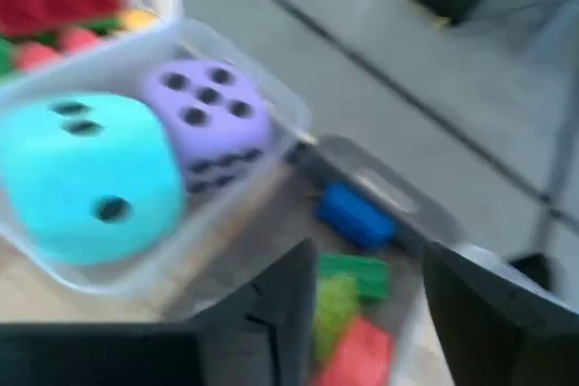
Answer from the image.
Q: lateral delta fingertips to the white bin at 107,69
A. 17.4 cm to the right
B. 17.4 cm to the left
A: B.
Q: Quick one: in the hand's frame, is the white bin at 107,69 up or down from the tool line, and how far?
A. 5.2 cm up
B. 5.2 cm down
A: A.
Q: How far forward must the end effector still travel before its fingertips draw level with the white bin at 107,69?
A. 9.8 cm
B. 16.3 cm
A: B.
